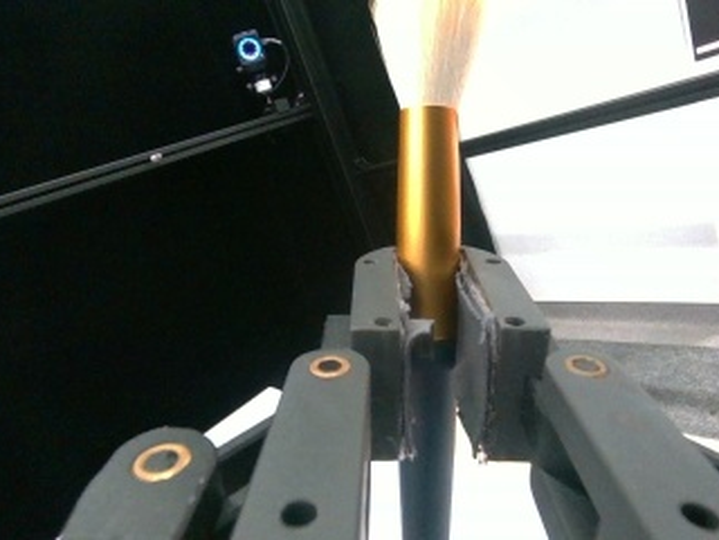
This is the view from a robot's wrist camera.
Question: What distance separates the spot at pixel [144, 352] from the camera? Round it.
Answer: 118cm

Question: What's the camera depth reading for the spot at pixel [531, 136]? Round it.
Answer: 99cm

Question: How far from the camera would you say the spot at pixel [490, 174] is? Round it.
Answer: 166cm

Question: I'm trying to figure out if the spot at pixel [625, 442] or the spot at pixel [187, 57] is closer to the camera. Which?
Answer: the spot at pixel [625, 442]

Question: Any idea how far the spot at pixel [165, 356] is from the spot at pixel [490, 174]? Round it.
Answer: 116cm

